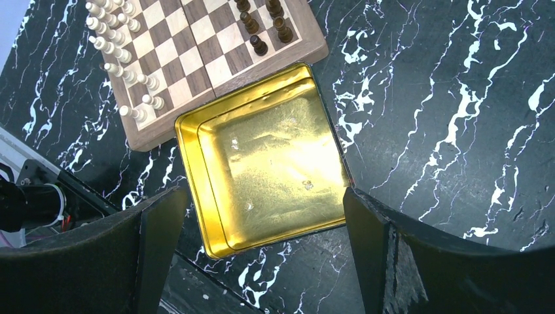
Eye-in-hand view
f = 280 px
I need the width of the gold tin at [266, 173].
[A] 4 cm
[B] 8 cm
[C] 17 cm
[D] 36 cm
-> [C] 17 cm
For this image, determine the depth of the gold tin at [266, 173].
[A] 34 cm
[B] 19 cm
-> [A] 34 cm
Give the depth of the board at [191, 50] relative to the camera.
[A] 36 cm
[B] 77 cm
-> [A] 36 cm
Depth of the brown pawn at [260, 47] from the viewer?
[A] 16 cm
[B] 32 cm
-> [B] 32 cm
